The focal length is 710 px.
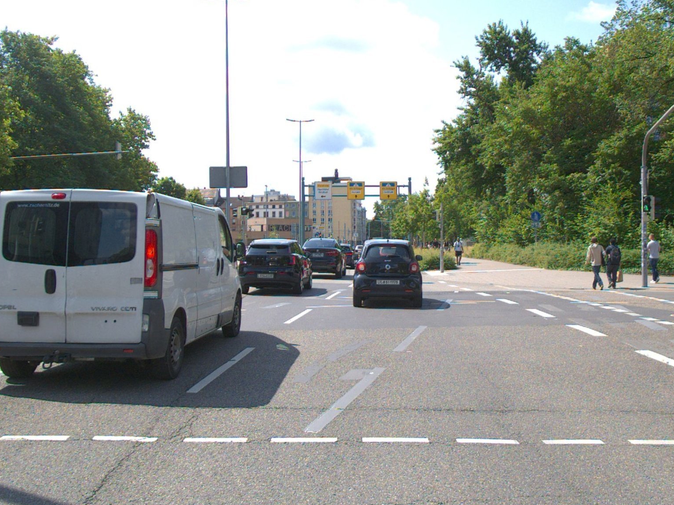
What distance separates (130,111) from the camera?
2578 inches

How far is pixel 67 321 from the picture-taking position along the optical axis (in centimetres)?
673

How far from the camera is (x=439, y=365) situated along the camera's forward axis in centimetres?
872

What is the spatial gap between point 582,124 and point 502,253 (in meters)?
12.0

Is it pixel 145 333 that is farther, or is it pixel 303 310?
pixel 303 310

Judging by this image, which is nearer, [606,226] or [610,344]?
[610,344]

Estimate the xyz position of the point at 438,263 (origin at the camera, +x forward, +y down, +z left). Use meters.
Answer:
(40.26, 0.61, -5.78)

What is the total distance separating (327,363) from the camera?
888cm

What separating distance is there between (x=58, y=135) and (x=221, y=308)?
47.4 metres

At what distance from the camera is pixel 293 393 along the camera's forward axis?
7074mm

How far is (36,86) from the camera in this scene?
55.0m

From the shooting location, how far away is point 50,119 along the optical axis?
53.7 metres

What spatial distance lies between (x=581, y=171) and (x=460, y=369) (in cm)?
3530

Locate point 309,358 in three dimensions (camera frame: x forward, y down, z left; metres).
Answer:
(9.27, 1.32, 0.36)

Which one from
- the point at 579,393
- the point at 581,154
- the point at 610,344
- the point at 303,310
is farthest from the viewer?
the point at 581,154

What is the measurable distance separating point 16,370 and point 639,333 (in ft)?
31.1

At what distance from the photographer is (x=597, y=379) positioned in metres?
8.04

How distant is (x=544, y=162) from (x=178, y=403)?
130ft

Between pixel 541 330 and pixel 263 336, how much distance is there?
4.78 metres

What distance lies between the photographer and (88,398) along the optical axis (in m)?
6.80

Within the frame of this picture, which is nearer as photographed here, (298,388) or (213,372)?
(298,388)

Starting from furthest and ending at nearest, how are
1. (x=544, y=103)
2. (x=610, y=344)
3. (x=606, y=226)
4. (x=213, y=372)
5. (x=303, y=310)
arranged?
(x=544, y=103) > (x=606, y=226) > (x=303, y=310) > (x=610, y=344) > (x=213, y=372)

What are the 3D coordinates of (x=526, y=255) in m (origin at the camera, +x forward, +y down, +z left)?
(41.13, 0.17, -11.09)
